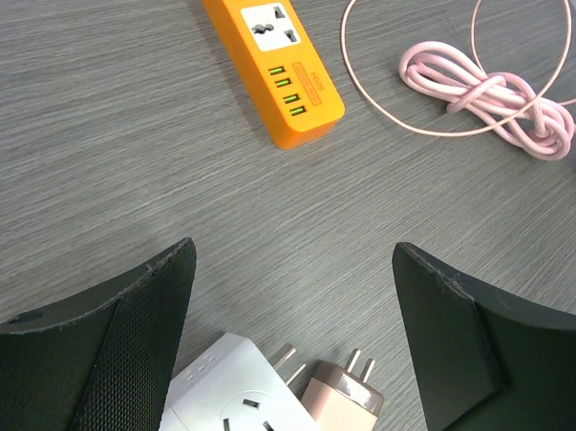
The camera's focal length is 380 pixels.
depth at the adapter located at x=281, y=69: 254 mm
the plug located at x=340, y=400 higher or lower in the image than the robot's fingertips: Lower
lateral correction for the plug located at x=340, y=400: Right
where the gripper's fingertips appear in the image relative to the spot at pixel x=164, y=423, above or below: Above
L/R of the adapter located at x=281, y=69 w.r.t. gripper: Left
